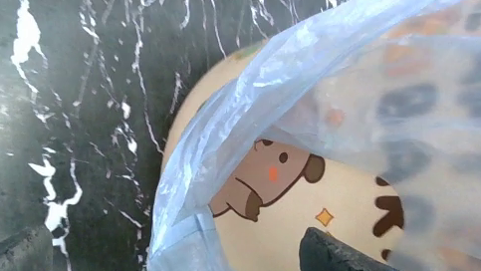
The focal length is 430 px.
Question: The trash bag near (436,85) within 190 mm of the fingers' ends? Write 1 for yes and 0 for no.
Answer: 1

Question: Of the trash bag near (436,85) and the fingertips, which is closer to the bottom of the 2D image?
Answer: the fingertips

